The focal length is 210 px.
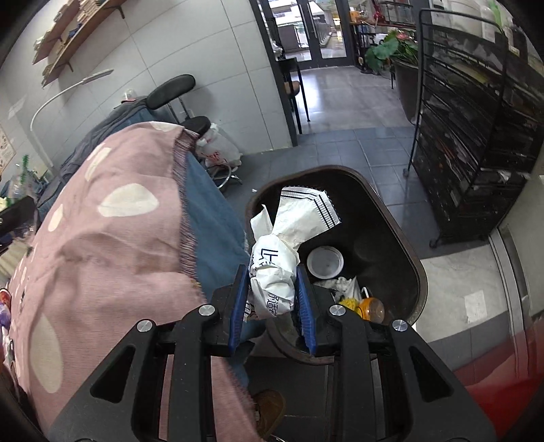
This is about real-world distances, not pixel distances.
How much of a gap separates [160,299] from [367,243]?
0.36 meters

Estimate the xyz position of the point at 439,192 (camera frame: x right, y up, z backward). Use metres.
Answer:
(0.700, 0.120, -0.675)

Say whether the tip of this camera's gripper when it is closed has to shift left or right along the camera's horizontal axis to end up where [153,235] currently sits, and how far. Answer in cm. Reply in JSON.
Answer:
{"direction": "left", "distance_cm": 10.0}

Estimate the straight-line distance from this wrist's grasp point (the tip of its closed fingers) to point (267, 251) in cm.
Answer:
2.5

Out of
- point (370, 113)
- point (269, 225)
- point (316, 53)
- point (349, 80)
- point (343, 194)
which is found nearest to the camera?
point (269, 225)

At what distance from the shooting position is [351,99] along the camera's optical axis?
78.57 inches

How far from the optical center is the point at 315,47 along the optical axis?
285.6 cm

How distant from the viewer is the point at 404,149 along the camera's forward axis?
1.09 m

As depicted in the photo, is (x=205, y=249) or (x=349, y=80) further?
(x=349, y=80)

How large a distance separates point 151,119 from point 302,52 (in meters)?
3.54

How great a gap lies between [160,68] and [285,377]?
1671 mm

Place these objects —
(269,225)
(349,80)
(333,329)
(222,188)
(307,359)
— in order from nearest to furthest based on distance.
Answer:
(333,329) → (269,225) → (307,359) → (222,188) → (349,80)

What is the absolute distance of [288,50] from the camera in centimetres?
297.3

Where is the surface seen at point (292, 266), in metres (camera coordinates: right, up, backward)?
(0.010, -0.025, -0.111)

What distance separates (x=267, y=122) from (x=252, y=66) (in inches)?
15.21

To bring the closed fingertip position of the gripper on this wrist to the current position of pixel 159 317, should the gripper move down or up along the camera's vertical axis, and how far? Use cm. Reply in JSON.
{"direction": "down", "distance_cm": 2.7}

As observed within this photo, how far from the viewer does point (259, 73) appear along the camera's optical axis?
0.96 metres

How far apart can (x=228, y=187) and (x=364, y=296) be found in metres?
1.02

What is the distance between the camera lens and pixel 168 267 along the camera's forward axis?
152mm

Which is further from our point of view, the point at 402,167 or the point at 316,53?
the point at 316,53

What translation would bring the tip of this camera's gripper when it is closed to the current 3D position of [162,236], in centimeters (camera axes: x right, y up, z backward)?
(-9.3, 2.4, -2.7)

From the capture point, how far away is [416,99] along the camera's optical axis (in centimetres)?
119.6

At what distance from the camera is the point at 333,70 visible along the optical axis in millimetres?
2965

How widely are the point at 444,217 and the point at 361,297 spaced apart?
570 mm

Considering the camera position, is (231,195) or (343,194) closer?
(343,194)

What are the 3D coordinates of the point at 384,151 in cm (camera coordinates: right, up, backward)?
(69.0, 43.3, -112.2)

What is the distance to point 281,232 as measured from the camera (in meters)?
0.12
